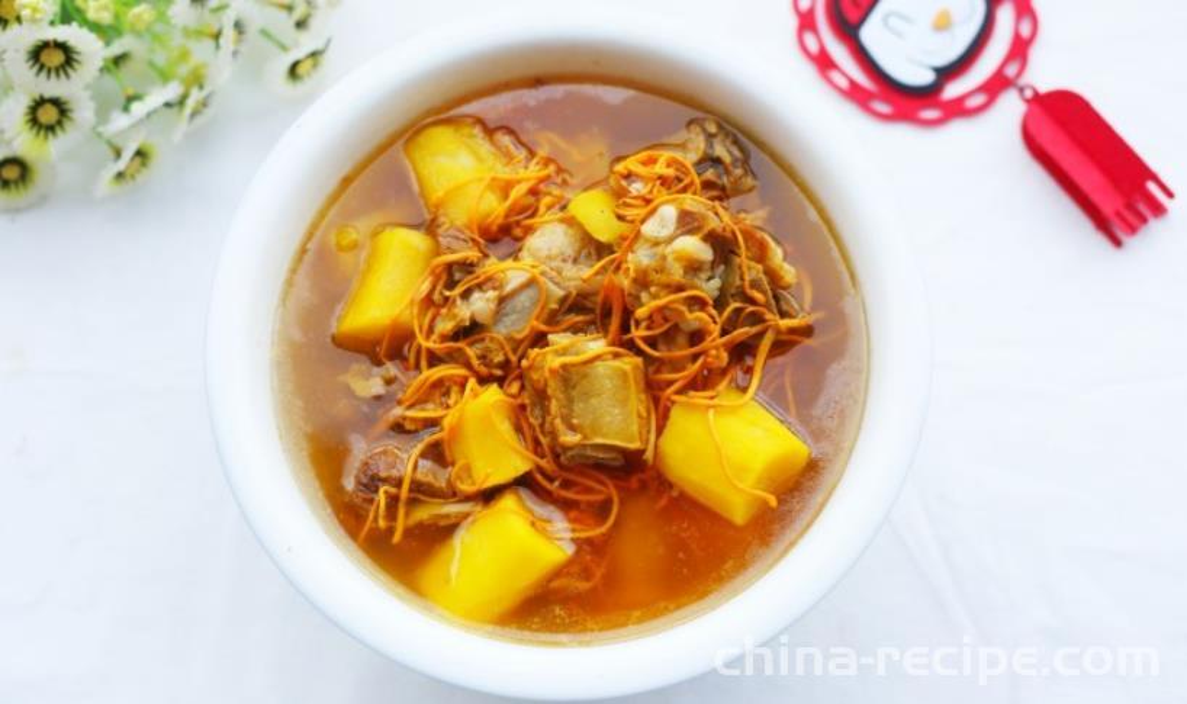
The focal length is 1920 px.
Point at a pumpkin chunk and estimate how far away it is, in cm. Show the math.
Location: (494, 559)
Opposite edges: (433, 601), (559, 514)
Size in the image = sqrt((559 - 433)^2 + (601 - 514)^2) = 153 px
Physical size: about 3.8 cm
Depth = focal length * physical size / size in the image = 1920 * 3.8 / 153 = 47.7 cm
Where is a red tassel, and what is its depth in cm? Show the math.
Location: (1091, 163)
Opposite edges: (1022, 87), (1147, 221)
Size in the image = sqrt((1147 - 1022)^2 + (221 - 87)^2) = 183 px
Physical size: about 5.4 cm
Depth = focal length * physical size / size in the image = 1920 * 5.4 / 183 = 56.7 cm
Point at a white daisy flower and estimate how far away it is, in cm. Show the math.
Location: (141, 108)
Opposite edges: (99, 132), (180, 84)
Size in the image = sqrt((180 - 99)^2 + (132 - 84)^2) = 94 px
Physical size: about 2.7 cm
Depth = focal length * physical size / size in the image = 1920 * 2.7 / 94 = 55.1 cm
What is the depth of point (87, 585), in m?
0.554
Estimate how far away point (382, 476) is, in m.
0.482
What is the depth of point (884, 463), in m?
0.468
